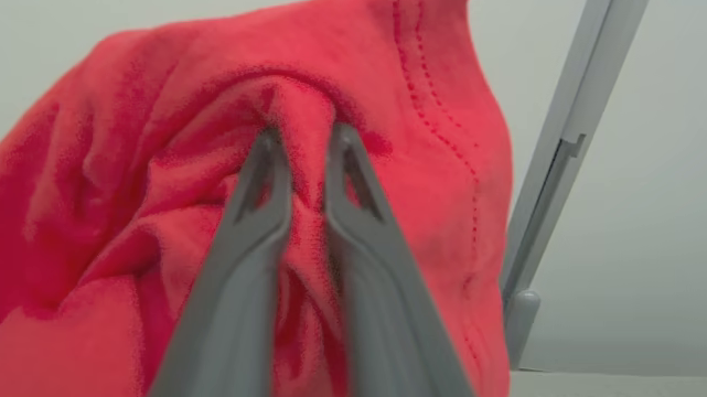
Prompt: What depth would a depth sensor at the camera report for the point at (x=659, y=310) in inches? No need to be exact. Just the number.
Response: 35

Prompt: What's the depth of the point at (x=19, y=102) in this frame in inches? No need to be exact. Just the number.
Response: 24

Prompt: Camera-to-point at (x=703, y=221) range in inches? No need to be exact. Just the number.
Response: 31

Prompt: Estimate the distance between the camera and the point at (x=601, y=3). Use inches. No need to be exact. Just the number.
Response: 24

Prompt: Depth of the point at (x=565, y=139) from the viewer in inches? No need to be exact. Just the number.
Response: 28

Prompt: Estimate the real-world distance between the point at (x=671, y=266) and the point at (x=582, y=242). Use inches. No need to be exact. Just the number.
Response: 6

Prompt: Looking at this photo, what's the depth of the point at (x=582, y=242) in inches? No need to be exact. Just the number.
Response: 31

